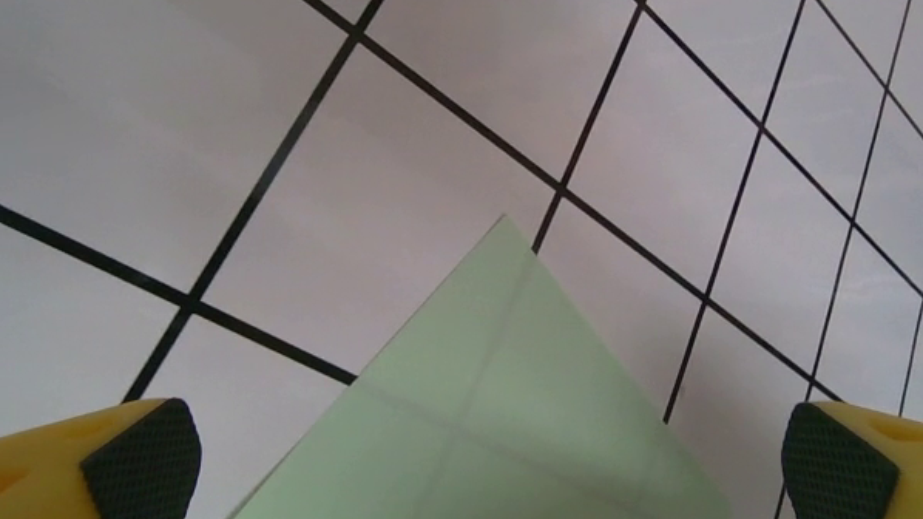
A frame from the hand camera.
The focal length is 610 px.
Query: The tiles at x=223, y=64 — left of the gripper or not?
Result: Yes
Query: Tell me how the hand must move, in its own frame, to be at the sheet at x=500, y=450. [cm] Just the number. Count right and up and forward as positive.
Result: 0.5, -10.8, 9.2
Query: Based on the wrist camera, what up or down move of the end effector aligns it with the tiles (cm)? Just the number. Count up as positive.
Result: 3.0
Query: How deep is the tiles relative to the fingertips, in the gripper's pointing direction (cm)? Just the number.
Result: 11.2
